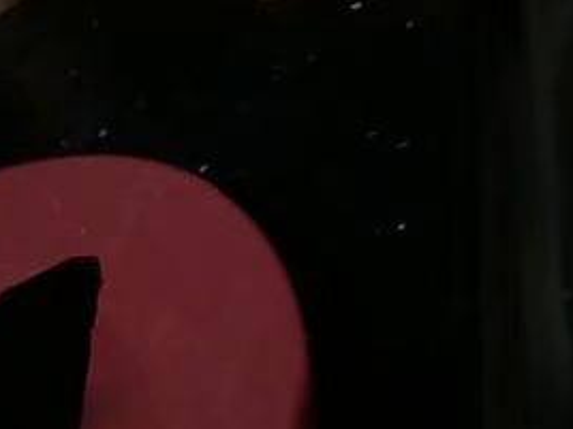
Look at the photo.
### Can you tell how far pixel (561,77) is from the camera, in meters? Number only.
0.268

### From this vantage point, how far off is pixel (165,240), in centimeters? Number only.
20.3

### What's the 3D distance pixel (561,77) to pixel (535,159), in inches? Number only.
1.8

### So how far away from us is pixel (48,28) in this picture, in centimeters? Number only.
38.8

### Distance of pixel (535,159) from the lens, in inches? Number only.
9.3

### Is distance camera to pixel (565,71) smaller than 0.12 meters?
No

